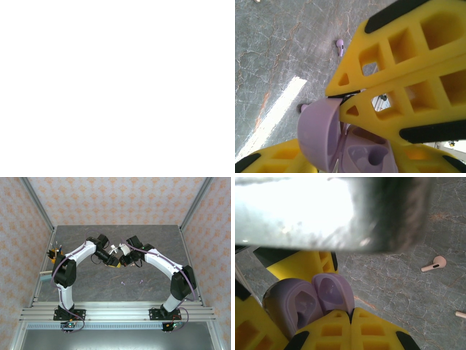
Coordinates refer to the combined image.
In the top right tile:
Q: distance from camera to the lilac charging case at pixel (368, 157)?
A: 59 millimeters
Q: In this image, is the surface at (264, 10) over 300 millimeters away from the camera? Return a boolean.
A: false
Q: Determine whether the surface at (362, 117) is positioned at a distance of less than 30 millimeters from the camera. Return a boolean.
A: false
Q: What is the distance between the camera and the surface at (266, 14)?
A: 173 millimeters
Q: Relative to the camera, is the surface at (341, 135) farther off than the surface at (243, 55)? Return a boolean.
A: false
